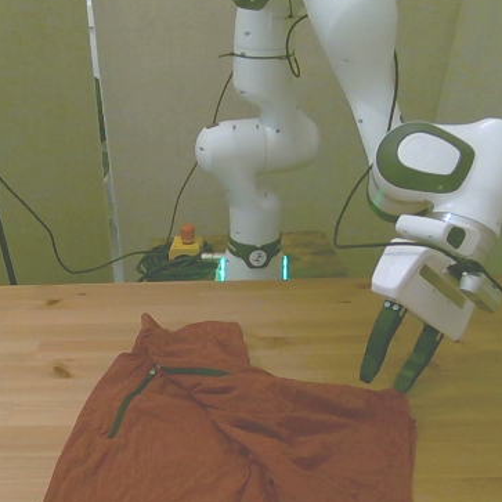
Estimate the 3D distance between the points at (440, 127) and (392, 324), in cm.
24.2
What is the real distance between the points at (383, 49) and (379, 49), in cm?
0.7
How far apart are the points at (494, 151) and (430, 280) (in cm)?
16.5
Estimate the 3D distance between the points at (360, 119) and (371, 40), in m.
0.108
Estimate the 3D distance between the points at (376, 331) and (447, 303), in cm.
10.5
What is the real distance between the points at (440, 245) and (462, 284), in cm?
10.1
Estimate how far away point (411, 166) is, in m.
0.642
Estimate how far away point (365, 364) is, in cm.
65.8
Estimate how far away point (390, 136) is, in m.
0.662
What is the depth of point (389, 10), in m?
0.687
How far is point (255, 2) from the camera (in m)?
0.812
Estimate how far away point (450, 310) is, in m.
0.683
